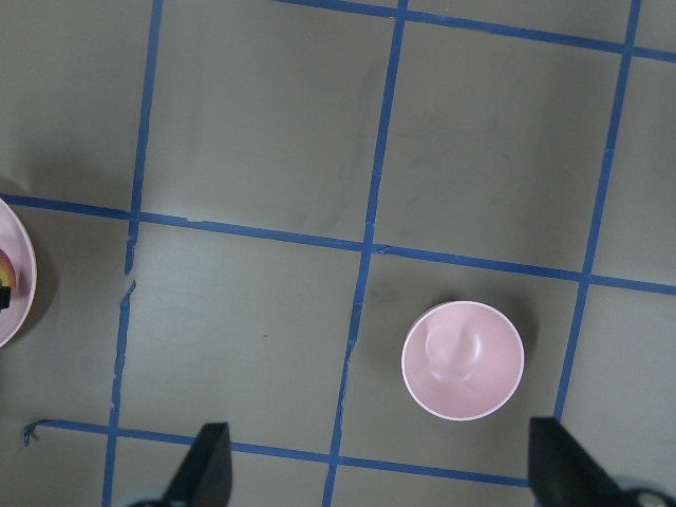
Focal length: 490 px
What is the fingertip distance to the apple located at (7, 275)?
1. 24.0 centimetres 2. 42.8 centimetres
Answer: 2. 42.8 centimetres
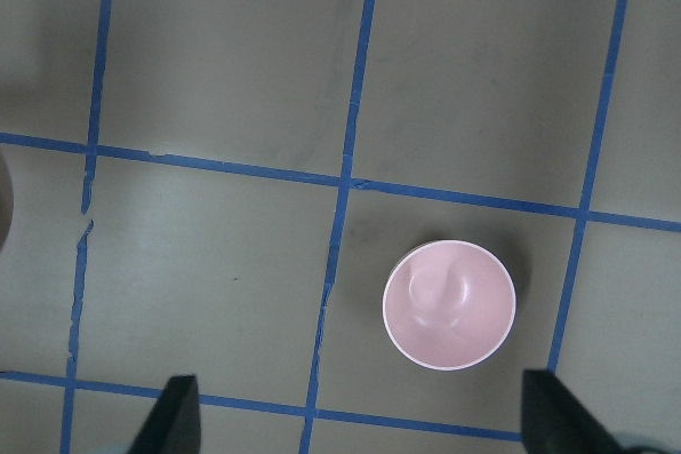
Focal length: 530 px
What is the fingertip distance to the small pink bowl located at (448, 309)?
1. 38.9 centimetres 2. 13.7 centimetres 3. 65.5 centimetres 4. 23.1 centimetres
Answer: 1. 38.9 centimetres
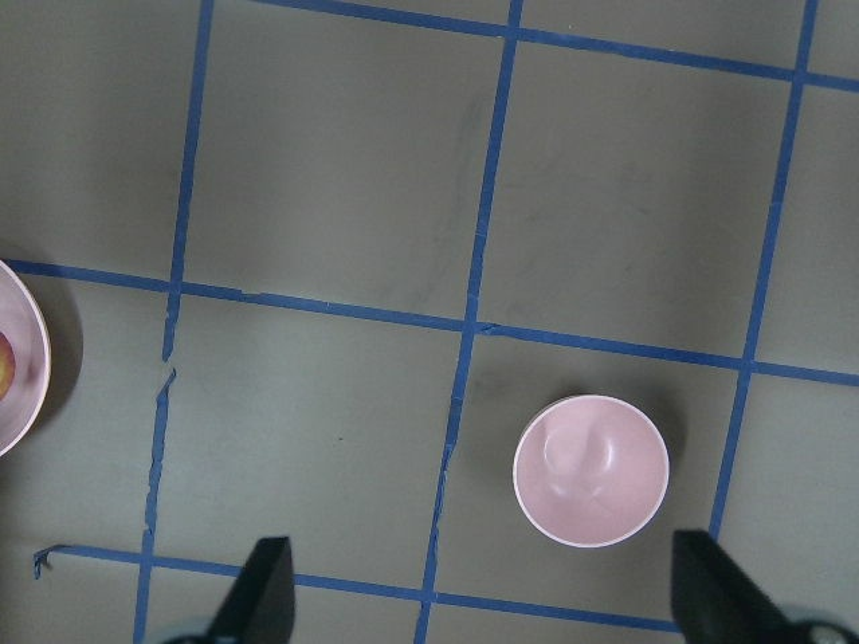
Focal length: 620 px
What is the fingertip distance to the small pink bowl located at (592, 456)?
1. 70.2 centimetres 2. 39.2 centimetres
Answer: 2. 39.2 centimetres
